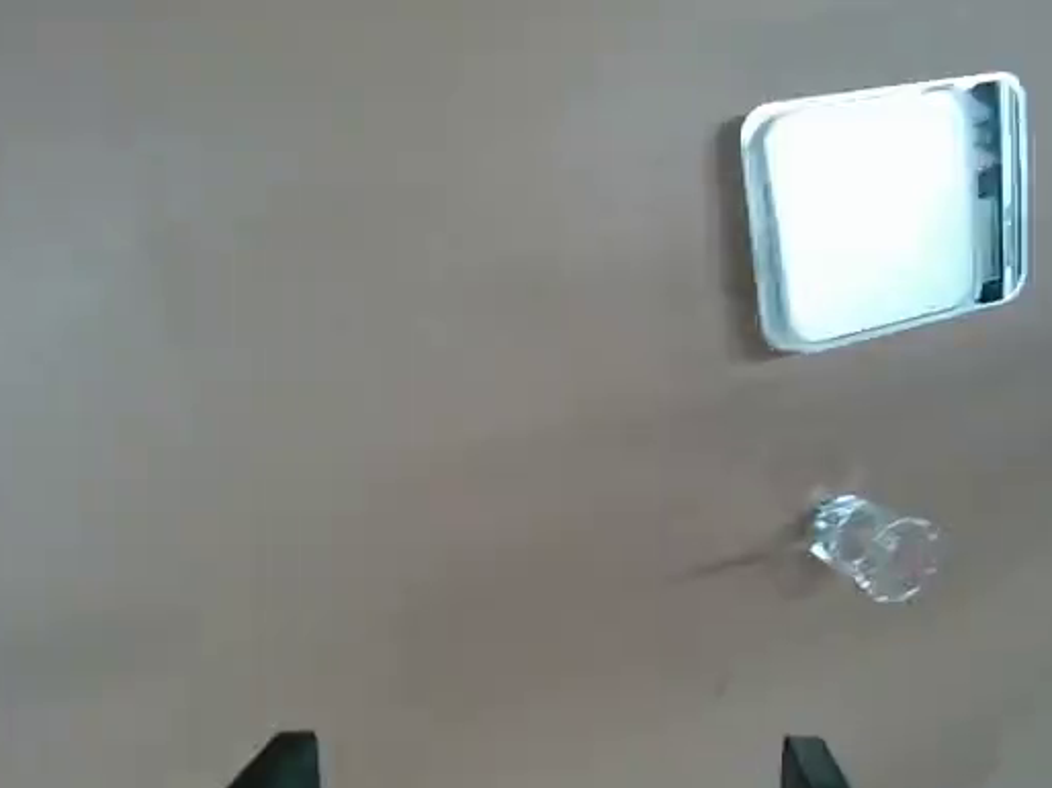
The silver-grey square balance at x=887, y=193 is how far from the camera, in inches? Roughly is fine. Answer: ~19 in
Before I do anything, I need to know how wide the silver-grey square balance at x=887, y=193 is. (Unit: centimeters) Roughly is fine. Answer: ~14 cm
